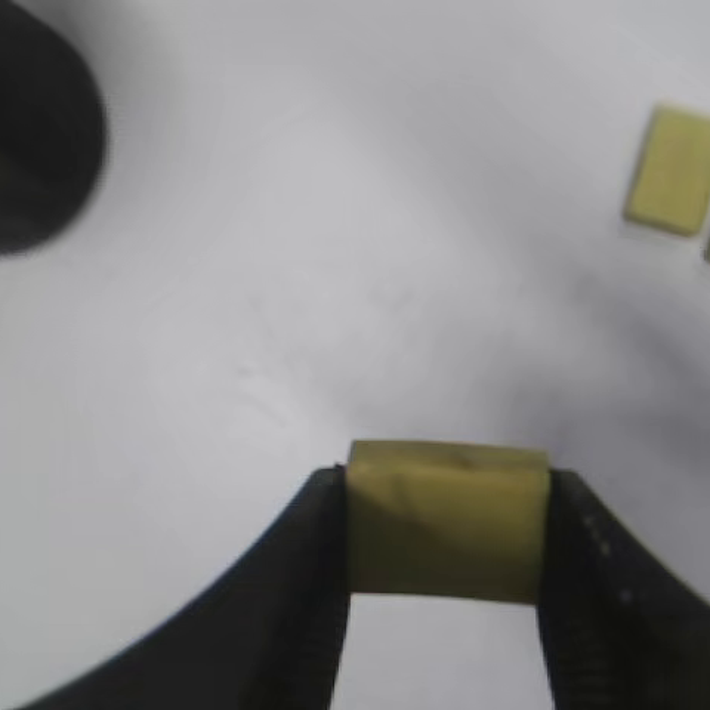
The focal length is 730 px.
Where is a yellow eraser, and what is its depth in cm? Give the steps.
Position in the image: (448, 516)
Opposite edges: (348, 514), (544, 528)
Span in pixels = √((544 - 348)² + (528 - 514)²) = 196 px
Physical span ≈ 2.9 cm
Distance = focal length × physical span / span in pixels = 730 × 2.9 / 196 = 10.8 cm
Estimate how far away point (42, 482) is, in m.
0.252
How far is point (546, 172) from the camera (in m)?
0.232
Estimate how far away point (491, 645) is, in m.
0.230
